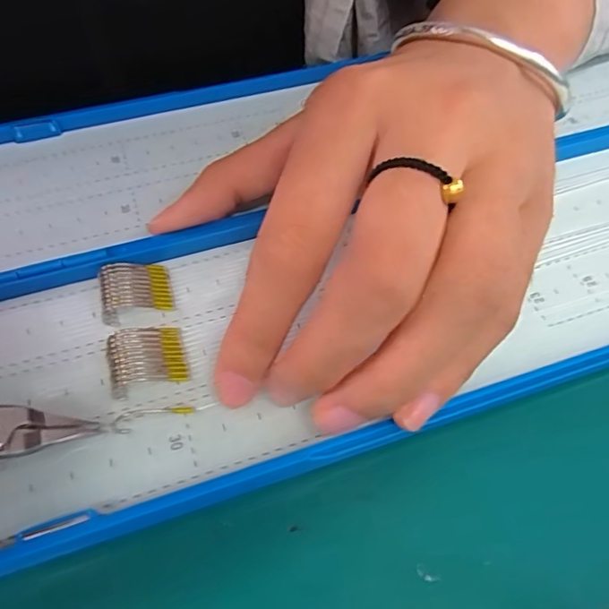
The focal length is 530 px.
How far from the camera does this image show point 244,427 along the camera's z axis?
0.144m

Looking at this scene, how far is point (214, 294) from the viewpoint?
17.3cm

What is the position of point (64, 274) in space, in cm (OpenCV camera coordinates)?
(-7.7, -1.0, 17.0)

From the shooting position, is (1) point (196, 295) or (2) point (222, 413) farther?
(1) point (196, 295)

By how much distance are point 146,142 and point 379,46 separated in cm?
14.1

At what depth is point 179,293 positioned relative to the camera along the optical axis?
173 mm

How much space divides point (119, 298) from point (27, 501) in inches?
2.42

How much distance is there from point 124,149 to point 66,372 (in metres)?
0.104

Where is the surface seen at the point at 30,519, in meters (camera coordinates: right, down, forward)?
(-0.067, 0.053, 0.129)

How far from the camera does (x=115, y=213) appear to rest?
19.6 centimetres

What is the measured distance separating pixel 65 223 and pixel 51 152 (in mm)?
43

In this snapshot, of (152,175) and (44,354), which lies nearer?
(44,354)

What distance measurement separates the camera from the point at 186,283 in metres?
0.175

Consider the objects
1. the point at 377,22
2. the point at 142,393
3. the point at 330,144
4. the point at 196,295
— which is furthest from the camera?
the point at 377,22

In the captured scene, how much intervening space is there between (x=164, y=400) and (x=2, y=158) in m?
0.140

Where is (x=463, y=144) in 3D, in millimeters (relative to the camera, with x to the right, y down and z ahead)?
(38, -38, 127)

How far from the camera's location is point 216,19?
0.292 metres

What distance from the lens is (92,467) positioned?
0.138 metres

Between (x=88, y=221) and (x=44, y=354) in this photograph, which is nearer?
(x=44, y=354)

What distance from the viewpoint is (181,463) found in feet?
0.453

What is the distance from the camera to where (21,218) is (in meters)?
0.194

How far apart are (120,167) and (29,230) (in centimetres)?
4.4

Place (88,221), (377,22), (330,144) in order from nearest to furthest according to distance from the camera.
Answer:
(330,144), (88,221), (377,22)
